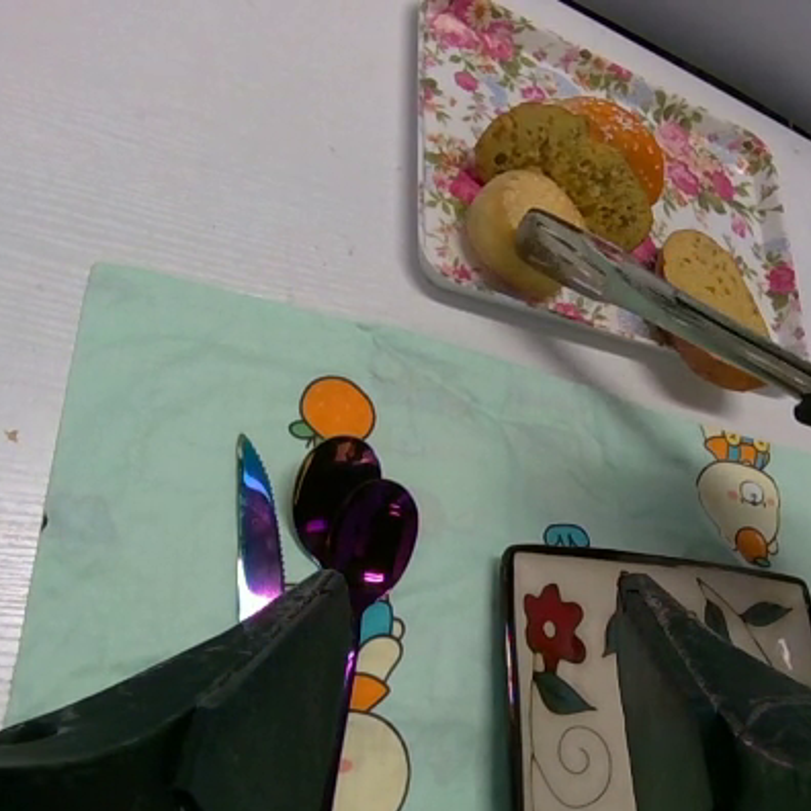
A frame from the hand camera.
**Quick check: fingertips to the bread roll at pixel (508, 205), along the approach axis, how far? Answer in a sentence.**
The forward offset of the bread roll at pixel (508, 205) from the gripper's fingertips along the approach axis is 30.0 cm.

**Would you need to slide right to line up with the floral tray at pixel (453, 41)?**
no

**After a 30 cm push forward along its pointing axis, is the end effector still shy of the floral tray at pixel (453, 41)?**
yes

